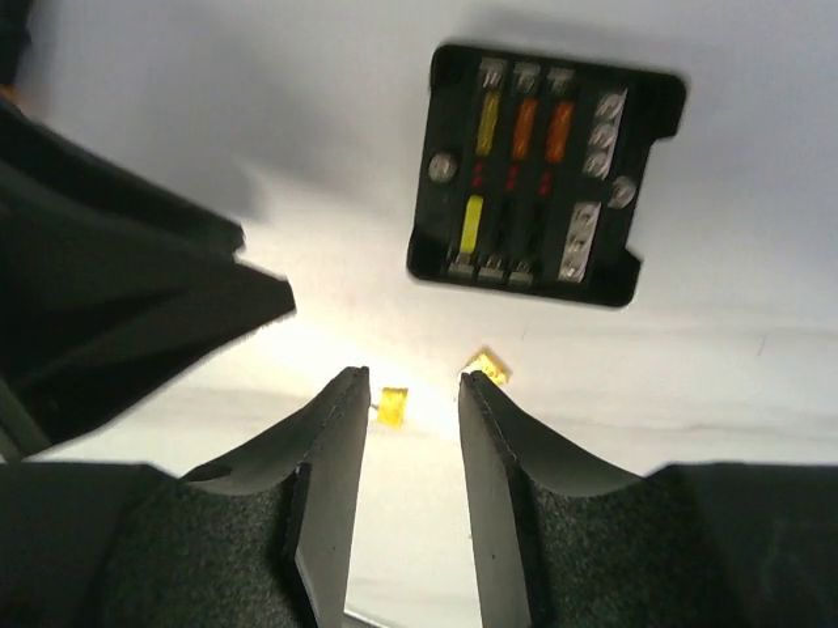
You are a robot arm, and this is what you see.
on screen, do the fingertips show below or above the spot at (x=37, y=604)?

above

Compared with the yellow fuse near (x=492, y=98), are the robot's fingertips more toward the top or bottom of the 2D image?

bottom

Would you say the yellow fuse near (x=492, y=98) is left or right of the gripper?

right

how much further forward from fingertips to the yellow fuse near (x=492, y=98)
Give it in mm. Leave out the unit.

92

